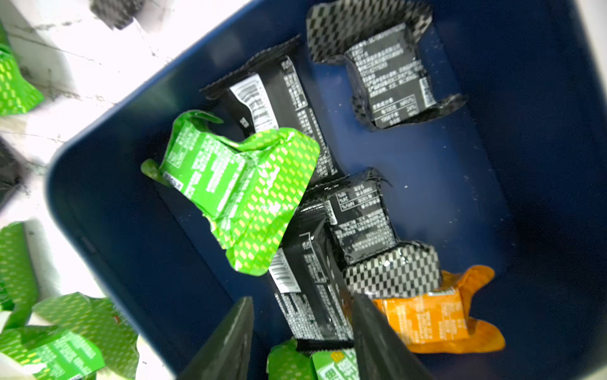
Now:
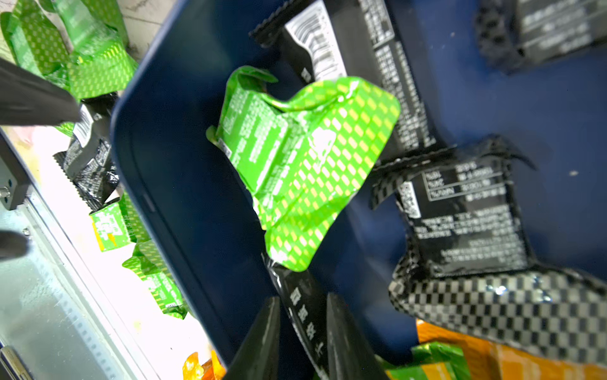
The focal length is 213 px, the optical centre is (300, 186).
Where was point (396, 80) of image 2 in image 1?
[311, 132]
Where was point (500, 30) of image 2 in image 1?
[363, 111]
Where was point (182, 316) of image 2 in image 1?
out of view
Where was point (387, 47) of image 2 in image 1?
[304, 111]
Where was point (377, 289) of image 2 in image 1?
hidden
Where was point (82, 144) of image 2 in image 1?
out of view
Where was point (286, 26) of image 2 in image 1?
[231, 88]
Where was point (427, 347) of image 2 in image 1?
hidden
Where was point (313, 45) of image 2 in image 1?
[253, 105]
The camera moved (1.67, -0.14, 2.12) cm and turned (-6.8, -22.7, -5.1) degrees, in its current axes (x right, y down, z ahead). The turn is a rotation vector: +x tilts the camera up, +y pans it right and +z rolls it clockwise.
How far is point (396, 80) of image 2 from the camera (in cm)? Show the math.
Same point in image 1: (311, 132)
Lens distortion: small, but non-square pixels can throw off triangulation
Estimated depth ≈ 7.5 cm
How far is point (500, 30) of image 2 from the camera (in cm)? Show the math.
Same point in image 1: (363, 111)
Lens distortion: small, but non-square pixels can throw off triangulation
Estimated depth ≈ 6.3 cm
